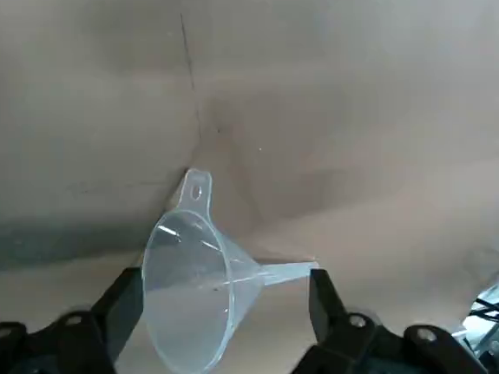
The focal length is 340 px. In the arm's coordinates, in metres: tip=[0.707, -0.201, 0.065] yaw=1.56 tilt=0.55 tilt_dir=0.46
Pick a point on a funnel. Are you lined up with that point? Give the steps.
Funnel: at (193, 291)
Where the gripper would land: (206, 199)
Gap right in the image ≈ -0.016 m
Gap up in the image ≈ -0.050 m
Image right, in the arm's axes = (cos(yaw), sin(yaw)) = (cos(1.56), sin(1.56)) = (0.011, 1.000)
Image up, in the arm's axes = (-sin(yaw), cos(yaw)) = (-1.000, 0.011)
Move = gap right × image right + gap up × image up = -0.016 × (0.011, 1.000) + (-0.050) × (-1.000, 0.011) = (0.050, -0.017) m
New position = tip + move = (0.707, -0.201) + (0.050, -0.017) = (0.757, -0.218) m
Length of the move = √(0.050² + (-0.017)²) = 0.053 m
Lined up (within 0.02 m)? 0.053 ≥ 0.02, so no
